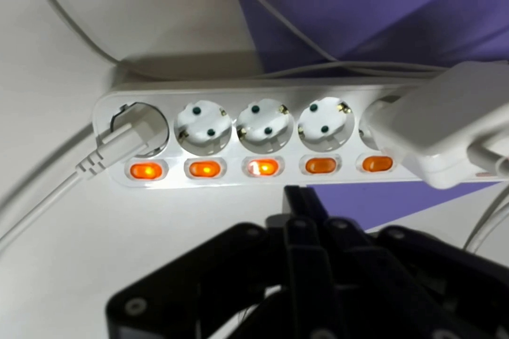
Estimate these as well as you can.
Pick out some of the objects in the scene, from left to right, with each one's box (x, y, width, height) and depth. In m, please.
white power strip: [93, 78, 332, 110], 0.241 m
white power plug: [99, 102, 71, 55], 0.218 m
white power plug: [175, 100, 56, 54], 0.251 m
white power plug: [236, 99, 55, 54], 0.252 m

